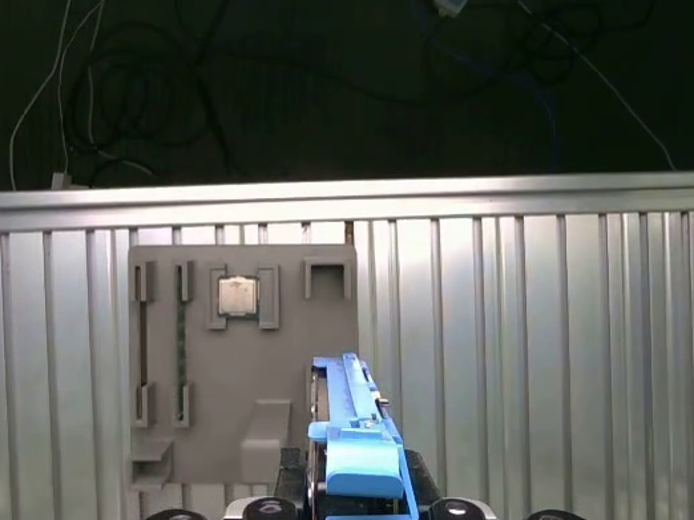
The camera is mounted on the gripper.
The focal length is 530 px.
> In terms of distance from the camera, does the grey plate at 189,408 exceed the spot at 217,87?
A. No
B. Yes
A
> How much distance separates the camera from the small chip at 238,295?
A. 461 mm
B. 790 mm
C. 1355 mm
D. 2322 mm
A
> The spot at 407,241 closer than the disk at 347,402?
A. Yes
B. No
B
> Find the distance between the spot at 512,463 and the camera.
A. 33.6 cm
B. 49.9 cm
B
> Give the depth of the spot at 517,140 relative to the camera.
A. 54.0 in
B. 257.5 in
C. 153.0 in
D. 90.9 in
A
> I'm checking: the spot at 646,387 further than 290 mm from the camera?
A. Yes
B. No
A
